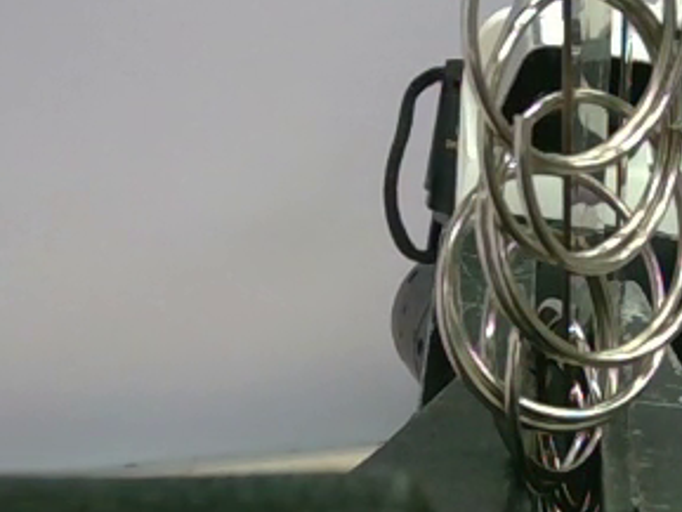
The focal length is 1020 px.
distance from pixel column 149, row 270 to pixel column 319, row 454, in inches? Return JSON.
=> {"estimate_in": 8.9}
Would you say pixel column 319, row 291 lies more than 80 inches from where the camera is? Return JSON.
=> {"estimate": false}
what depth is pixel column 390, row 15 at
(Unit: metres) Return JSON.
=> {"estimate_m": 0.771}
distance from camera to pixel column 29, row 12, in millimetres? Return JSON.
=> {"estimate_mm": 776}
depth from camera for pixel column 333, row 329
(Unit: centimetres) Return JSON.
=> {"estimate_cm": 90.0}
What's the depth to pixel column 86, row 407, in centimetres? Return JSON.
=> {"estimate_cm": 93.5}
